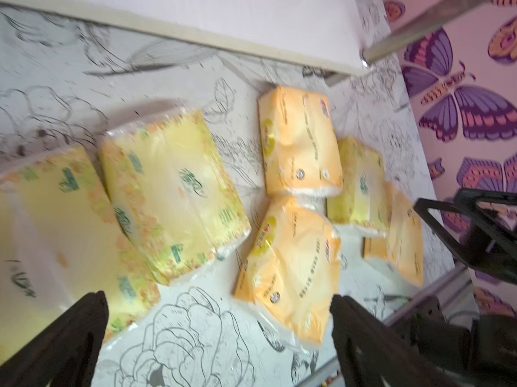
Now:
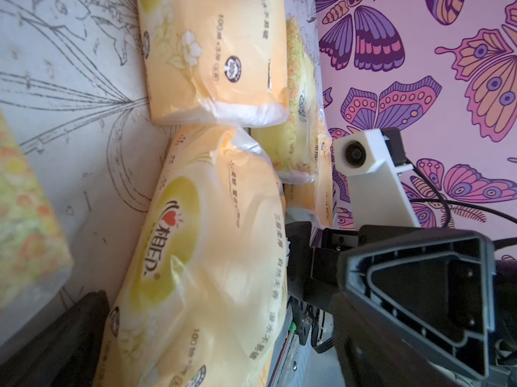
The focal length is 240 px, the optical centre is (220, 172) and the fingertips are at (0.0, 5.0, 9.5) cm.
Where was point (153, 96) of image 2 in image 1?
[267, 185]
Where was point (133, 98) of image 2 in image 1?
[260, 186]
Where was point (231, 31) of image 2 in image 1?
[298, 161]
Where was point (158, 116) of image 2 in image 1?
[269, 192]
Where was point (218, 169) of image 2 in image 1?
[286, 213]
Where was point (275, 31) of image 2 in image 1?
[324, 154]
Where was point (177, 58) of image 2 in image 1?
[276, 173]
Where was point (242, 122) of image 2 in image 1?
[307, 195]
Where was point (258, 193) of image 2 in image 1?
[308, 227]
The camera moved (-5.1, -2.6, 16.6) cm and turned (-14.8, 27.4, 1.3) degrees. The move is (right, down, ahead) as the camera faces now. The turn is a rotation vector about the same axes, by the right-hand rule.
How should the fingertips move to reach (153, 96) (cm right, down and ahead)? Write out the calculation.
Match in image 1: (267, 185)
Lens distortion: small, but non-square pixels can throw off triangulation
Estimated depth ~ 11.4 cm
Right of the camera ~ -3.2 cm
Down from the camera ~ -3.4 cm
Offset = (right, down, depth) - fingertips = (-3.2, -3.4, 11.4) - (0.0, 5.0, 9.5) = (-3.2, -8.4, 1.9) cm
Would closing now pinch that exact spot? no
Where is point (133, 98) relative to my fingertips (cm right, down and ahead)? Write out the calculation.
Match in image 1: (260, 186)
Lens distortion: small, but non-square pixels can throw off triangulation
Estimated depth ~ 11.4 cm
Right of the camera ~ -4.1 cm
Down from the camera ~ -3.3 cm
Offset = (right, down, depth) - fingertips = (-4.1, -3.3, 11.4) - (0.0, 5.0, 9.5) = (-4.1, -8.3, 1.9) cm
Would closing now pinch that exact spot? no
